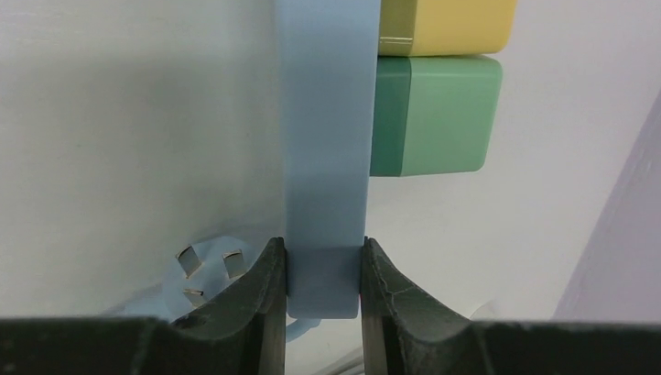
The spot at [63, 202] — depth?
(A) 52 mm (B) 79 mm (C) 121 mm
(C) 121 mm
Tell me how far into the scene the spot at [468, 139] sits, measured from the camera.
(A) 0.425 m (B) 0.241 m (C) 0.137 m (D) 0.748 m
(C) 0.137 m
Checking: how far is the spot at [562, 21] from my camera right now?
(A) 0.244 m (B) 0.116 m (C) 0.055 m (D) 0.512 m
(A) 0.244 m
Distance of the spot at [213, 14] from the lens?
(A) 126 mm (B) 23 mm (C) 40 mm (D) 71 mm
(A) 126 mm
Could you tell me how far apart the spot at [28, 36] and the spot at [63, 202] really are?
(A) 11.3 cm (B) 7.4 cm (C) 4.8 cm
(C) 4.8 cm
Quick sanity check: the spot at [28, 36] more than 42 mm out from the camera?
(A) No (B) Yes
(B) Yes
